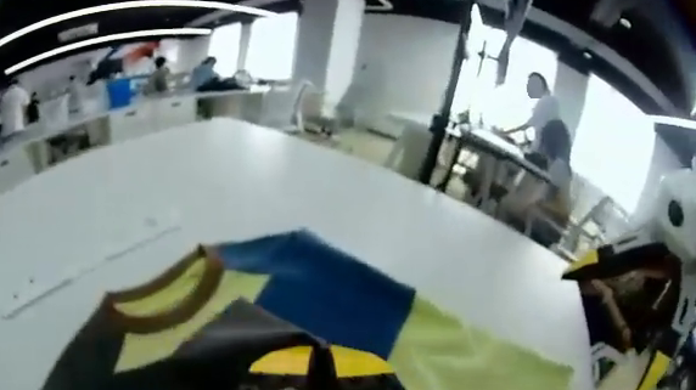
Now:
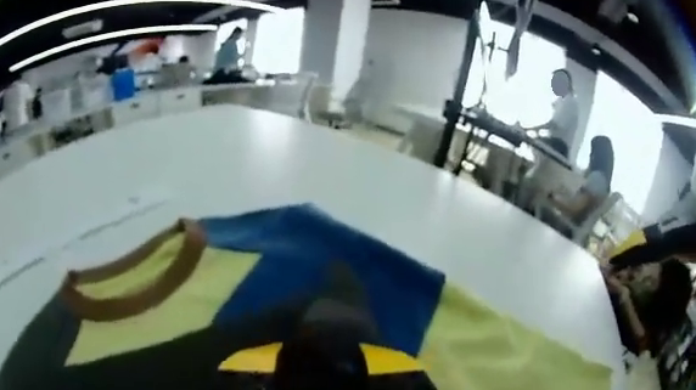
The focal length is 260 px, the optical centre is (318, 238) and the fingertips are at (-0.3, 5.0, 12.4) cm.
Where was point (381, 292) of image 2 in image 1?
[364, 306]
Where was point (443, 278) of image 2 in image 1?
[414, 293]
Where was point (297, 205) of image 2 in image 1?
[297, 231]
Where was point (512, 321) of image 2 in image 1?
[476, 327]
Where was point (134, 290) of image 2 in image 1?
[167, 308]
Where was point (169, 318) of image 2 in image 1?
[198, 331]
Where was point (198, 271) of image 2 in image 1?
[220, 291]
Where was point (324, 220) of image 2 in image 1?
[321, 246]
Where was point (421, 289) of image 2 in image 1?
[396, 303]
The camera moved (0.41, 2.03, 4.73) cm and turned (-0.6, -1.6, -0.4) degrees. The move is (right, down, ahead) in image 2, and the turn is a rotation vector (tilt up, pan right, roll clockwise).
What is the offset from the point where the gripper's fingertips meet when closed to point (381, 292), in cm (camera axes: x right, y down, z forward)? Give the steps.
Same point in image 1: (364, 306)
Lens distortion: too large to triangulate
Depth by eye ≈ 17.5 cm
Right of the camera ≈ 4.4 cm
Down from the camera ≈ 3.8 cm
Offset = (right, down, depth) - fingertips = (4.4, 3.8, 17.5) - (-0.3, 5.0, 12.4) = (4.7, -1.2, 5.1) cm
If I closed now, would that point be between the fingertips? no
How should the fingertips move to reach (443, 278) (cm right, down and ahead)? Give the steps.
Same point in image 1: (414, 293)
Lens distortion: too large to triangulate
Depth by eye ≈ 18.2 cm
Right of the camera ≈ 9.6 cm
Down from the camera ≈ 3.1 cm
Offset = (right, down, depth) - fingertips = (9.6, 3.1, 18.2) - (-0.3, 5.0, 12.4) = (9.9, -1.9, 5.8) cm
If I closed now, would that point be between the fingertips? no
